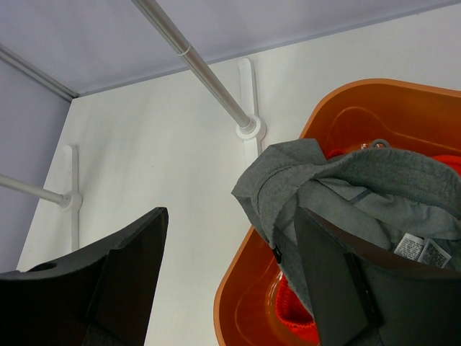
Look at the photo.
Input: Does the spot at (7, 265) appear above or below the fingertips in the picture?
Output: Below.
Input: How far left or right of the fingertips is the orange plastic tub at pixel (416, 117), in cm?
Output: 24.2 cm to the right.
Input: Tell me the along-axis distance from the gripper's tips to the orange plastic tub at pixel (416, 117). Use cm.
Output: 21.2 cm.
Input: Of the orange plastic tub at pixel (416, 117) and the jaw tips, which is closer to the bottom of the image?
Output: The jaw tips.
